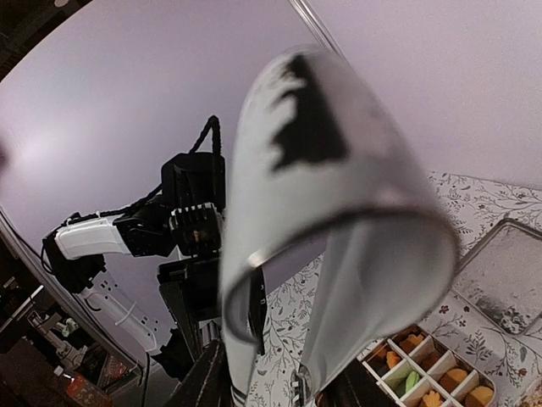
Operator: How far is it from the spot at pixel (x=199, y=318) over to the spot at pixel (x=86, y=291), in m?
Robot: approximately 0.332m
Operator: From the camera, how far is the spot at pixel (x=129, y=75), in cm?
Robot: approximately 61.1cm
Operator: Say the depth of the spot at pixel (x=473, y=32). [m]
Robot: approximately 0.356m
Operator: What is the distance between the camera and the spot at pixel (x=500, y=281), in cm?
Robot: approximately 34.3cm
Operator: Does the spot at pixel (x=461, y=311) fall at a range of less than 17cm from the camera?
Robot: no
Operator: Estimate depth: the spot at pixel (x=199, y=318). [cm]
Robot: approximately 25.6cm
